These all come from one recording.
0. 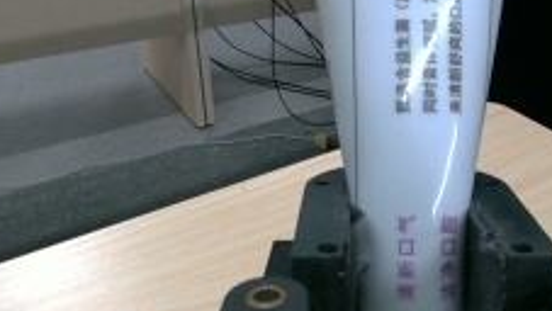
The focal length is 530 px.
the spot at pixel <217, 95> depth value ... 6 feet
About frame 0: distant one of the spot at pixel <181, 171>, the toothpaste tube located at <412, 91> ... The spot at pixel <181, 171>
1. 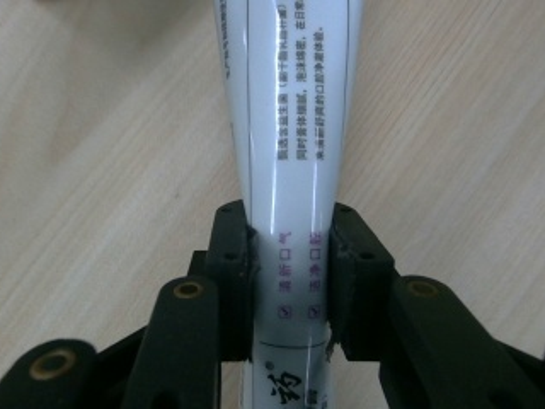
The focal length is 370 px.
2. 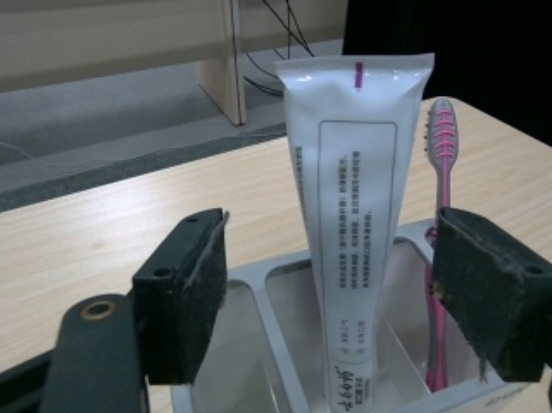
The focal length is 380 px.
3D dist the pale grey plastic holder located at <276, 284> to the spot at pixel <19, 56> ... 5 feet
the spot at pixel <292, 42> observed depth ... 5 feet
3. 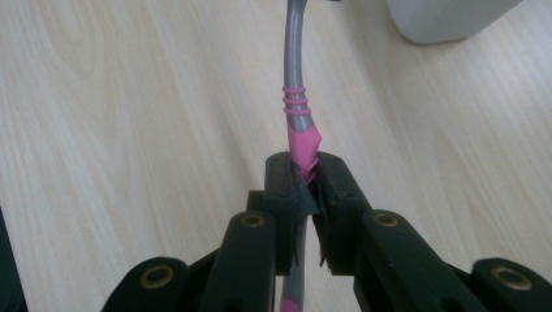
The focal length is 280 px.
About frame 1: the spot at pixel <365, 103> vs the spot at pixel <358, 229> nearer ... The spot at pixel <358, 229>
